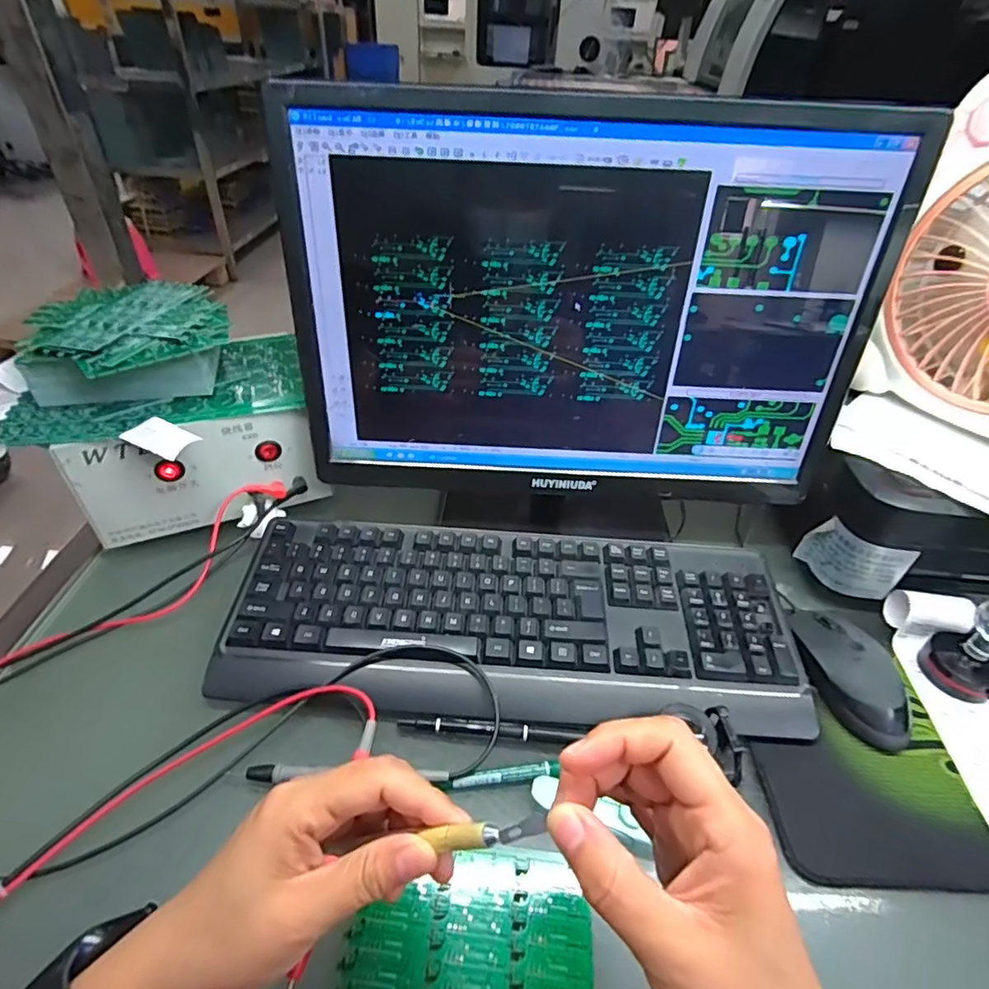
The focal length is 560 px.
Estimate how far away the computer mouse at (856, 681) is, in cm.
43.4
